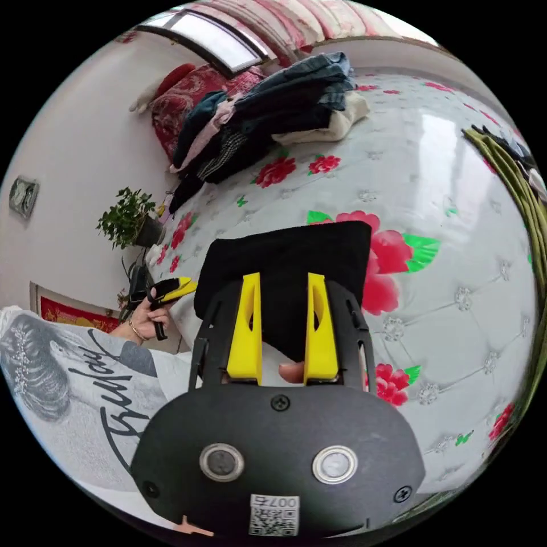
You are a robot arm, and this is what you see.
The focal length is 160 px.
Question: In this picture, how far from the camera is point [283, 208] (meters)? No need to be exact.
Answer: 0.33 meters

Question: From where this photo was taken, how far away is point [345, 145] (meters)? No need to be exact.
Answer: 0.29 meters

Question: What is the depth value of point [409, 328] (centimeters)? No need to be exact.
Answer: 15 centimeters

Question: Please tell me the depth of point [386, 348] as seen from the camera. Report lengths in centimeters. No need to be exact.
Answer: 16 centimeters

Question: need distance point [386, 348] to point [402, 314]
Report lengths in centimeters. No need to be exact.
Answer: 5 centimeters

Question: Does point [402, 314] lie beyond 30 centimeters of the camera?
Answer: no

